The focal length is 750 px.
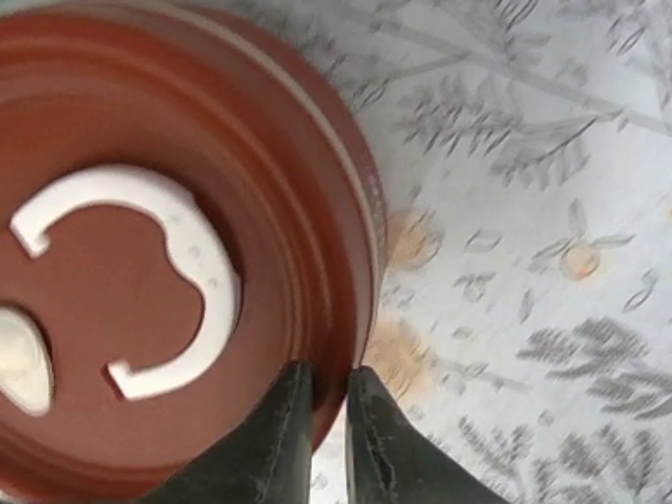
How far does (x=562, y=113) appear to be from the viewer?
0.185 meters

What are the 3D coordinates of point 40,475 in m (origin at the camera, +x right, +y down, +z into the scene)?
(-0.068, 0.052, 0.169)

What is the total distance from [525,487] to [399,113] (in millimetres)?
117

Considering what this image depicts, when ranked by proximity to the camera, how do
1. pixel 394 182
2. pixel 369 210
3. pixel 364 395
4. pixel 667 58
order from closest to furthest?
1. pixel 364 395
2. pixel 369 210
3. pixel 667 58
4. pixel 394 182

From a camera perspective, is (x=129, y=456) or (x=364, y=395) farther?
(x=129, y=456)

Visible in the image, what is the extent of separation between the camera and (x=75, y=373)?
15.8cm

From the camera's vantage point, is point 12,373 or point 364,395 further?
point 12,373

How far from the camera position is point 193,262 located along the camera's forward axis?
0.144 metres

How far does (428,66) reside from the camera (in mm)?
187

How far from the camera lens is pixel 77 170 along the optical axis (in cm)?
14.7

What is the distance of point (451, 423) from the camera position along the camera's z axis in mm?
219

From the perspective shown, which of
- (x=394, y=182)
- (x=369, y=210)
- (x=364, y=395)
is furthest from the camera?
(x=394, y=182)

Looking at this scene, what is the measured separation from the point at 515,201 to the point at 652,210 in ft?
0.111

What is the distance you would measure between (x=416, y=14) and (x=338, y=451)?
12.8 centimetres

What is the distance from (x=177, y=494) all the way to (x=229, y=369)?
0.070 m

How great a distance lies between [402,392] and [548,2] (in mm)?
112

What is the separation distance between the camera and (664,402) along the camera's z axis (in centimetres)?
20.6

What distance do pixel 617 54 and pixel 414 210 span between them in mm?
61

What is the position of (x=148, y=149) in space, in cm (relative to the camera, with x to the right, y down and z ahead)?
(-3.6, -1.9, 14.2)

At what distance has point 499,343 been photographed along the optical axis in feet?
0.683

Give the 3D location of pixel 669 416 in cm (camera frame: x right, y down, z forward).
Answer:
(9.3, 4.6, 20.7)

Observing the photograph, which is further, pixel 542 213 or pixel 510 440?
pixel 510 440

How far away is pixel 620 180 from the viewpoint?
18.8 cm
